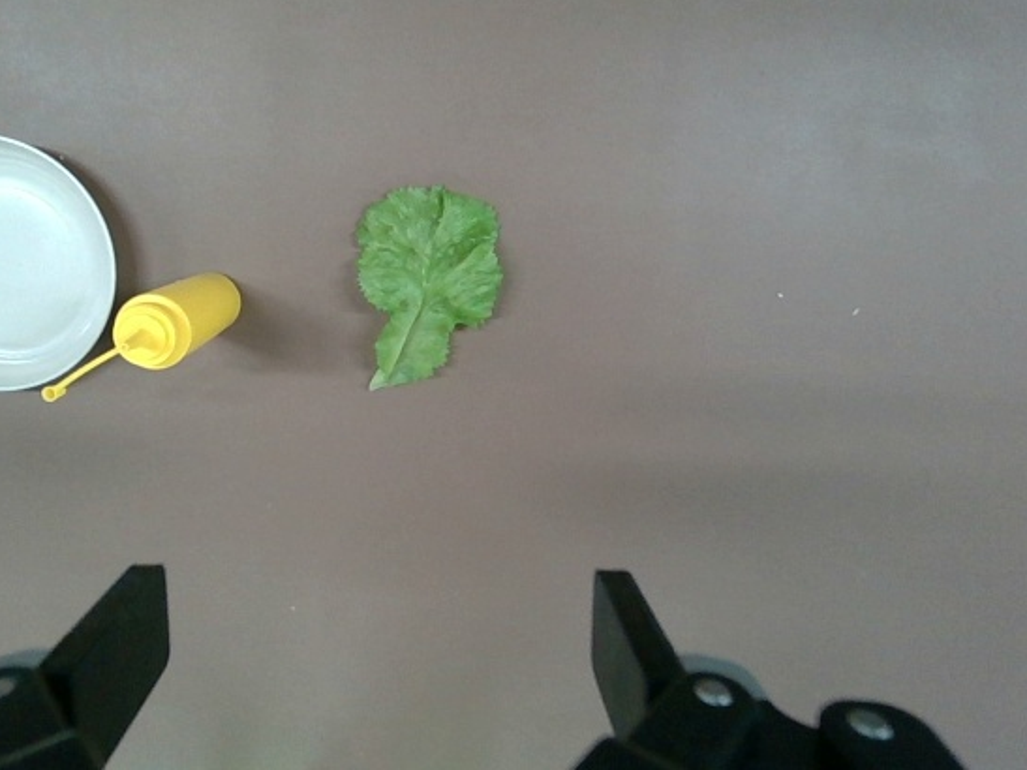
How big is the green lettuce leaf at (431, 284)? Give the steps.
Physical size ≈ 13.9 cm
Edge pixels: (421, 188), (441, 365)
Size in pixels = √((441 - 421)² + (365 - 188)²) = 178 px
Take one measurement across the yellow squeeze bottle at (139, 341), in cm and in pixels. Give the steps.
Physical size ≈ 4.2 cm
Edge pixels: (126, 304), (150, 369)
Size in pixels = √((150 - 126)² + (369 - 304)²) = 69 px
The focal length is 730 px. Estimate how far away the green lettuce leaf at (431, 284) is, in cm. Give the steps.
Depth = focal length × physical size / size in pixels = 730 × 13.9 / 178 = 57.0 cm
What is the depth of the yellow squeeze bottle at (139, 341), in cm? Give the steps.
Depth = focal length × physical size / size in pixels = 730 × 4.2 / 69 = 44.4 cm
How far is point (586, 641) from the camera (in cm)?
63.6
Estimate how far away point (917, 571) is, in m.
0.63
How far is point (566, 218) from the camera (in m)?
0.57
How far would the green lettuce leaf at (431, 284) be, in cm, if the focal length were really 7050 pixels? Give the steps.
Depth = focal length × physical size / size in pixels = 7050 × 13.9 / 178 = 550.5 cm
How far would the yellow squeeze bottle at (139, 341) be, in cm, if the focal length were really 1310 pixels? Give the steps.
Depth = focal length × physical size / size in pixels = 1310 × 4.2 / 69 = 79.7 cm
